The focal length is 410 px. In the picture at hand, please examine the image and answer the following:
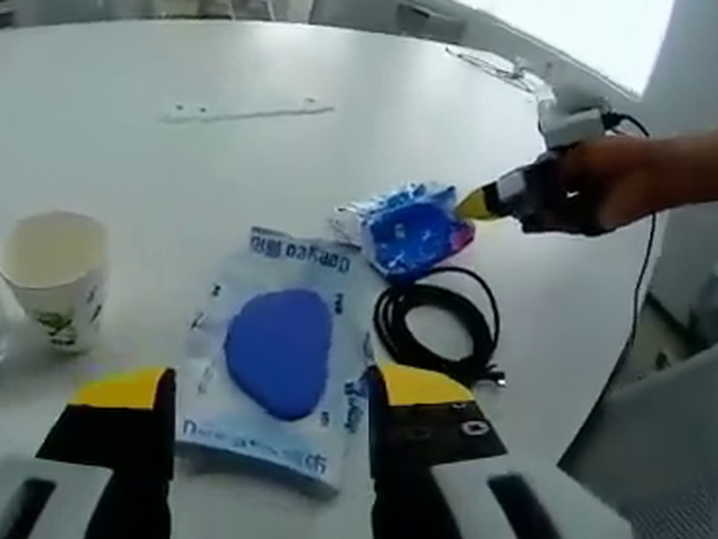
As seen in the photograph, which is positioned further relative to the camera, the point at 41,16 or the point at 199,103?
the point at 41,16

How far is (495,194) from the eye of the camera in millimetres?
368

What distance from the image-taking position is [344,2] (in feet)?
6.852

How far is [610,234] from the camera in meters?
0.640

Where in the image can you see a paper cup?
(55, 277)

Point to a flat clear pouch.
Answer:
(276, 350)

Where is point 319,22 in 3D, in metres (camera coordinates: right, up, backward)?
(-0.193, 1.512, -2.179)

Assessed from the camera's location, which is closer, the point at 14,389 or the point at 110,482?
the point at 110,482

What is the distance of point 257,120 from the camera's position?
54.1 cm

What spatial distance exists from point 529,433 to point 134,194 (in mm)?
428

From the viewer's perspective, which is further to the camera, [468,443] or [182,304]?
[182,304]

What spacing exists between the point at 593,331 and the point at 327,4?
2.413 meters

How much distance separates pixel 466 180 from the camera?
0.595 meters

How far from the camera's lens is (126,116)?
447 millimetres

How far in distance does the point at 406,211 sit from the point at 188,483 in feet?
0.978

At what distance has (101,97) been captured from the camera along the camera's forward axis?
0.465 meters

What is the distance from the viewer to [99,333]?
23.7 cm

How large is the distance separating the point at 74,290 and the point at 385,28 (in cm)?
245.7

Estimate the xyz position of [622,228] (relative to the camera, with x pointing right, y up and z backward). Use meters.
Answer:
(0.526, 0.049, -0.681)

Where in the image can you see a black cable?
(439, 321)
